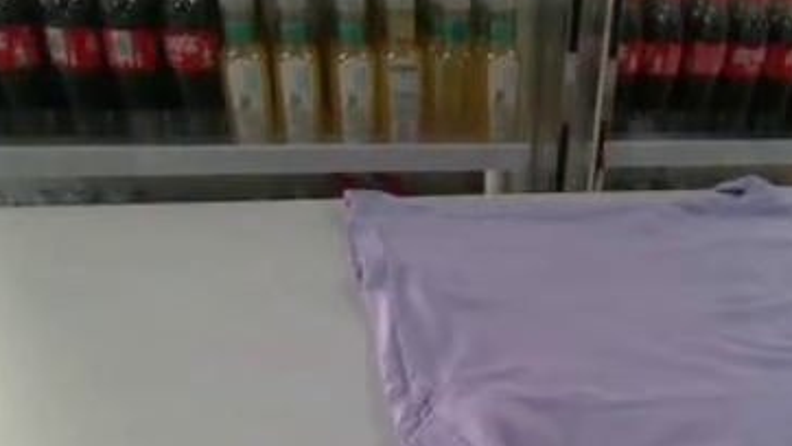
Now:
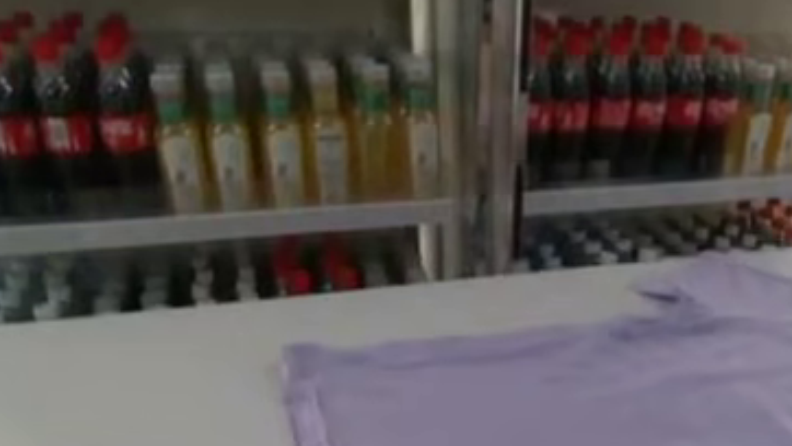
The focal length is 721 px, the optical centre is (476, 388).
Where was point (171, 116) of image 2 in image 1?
[239, 36]
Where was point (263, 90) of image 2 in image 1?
[336, 12]
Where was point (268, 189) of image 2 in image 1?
[335, 121]
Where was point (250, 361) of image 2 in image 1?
[321, 250]
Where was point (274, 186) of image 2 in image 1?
[342, 119]
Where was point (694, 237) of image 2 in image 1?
hidden
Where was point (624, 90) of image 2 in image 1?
[721, 33]
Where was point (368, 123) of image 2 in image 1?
[445, 55]
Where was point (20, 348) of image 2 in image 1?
[70, 232]
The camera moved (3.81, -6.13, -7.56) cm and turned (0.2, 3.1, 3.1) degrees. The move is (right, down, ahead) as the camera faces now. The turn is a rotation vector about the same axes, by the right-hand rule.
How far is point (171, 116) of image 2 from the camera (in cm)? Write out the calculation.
Match in image 1: (239, 36)
Lens distortion: small
Corrected for the turn = (239, 36) rotated by (-0.2, -3.1, -3.1) degrees = (176, 47)
Shift in y = 47 − 116 = -69 px
Pixels from centre = 47 − 388 = -341 px
Depth = (focal length × move down − pixels from centre × move ahead) ÷ shift = (721 × (-6.13) − (-341) × (-7.56)) ÷ (-69) = (-4419.73 − 2577.96) ÷ (-69) = -6997.69 ÷ (-69) = 101.4 cm
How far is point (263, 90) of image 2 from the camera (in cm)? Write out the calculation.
Match in image 1: (336, 12)
Lens distortion: small
Corrected for the turn = (336, 12) rotated by (-0.2, -3.1, -3.1) degrees = (275, 20)
Shift in y = 20 − 90 = -70 px
Pixels from centre = 20 − 388 = -368 px
Depth = (focal length × move down − pixels from centre × move ahead) ÷ shift = (721 × (-6.13) − (-368) × (-7.56)) ÷ (-70) = (-4419.73 − 2782.08) ÷ (-70) = -7201.81 ÷ (-70) = 102.9 cm
